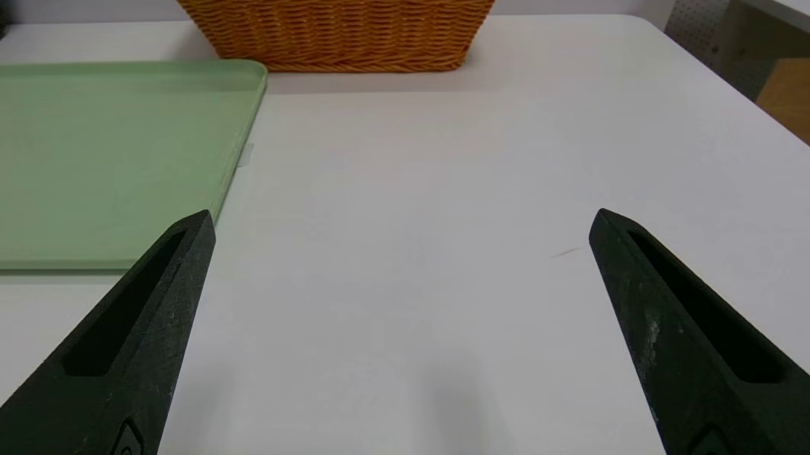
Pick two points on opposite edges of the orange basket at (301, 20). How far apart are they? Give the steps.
Real span: about 24.2 cm
Edge pixels: (194, 20), (483, 20)
Span in pixels = 483 - 194 = 289 px
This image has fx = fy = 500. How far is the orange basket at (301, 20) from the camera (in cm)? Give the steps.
Depth = focal length * real span / span in pixels = 500 * 24.2 / 289 = 41.9 cm
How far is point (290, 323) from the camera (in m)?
0.236
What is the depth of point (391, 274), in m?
0.259
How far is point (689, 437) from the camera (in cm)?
7.9
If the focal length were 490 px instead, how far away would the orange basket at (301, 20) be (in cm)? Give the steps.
Depth = focal length * real span / span in pixels = 490 * 24.2 / 289 = 41.0 cm
